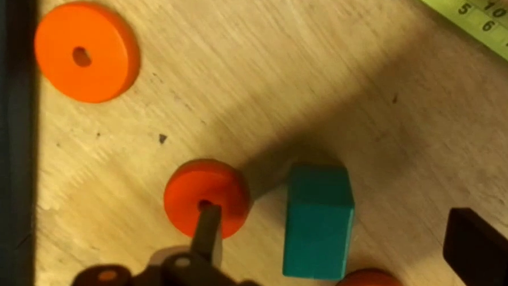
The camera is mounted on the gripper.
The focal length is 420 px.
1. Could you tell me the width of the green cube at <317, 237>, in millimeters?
24 millimeters
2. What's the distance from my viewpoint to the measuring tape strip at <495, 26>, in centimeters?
13.5 centimeters
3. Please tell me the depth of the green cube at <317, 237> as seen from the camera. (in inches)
5.9 inches
